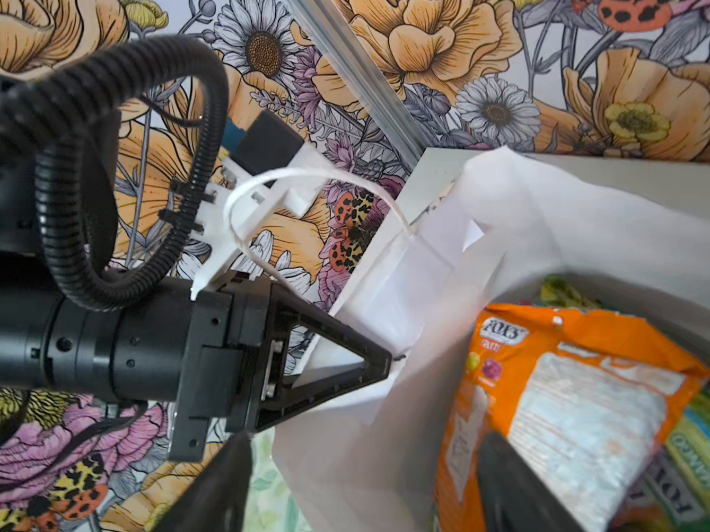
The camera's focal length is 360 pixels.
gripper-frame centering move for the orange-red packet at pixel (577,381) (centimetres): 9.7 to the right, then 3.9 down
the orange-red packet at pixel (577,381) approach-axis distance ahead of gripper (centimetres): 5.9
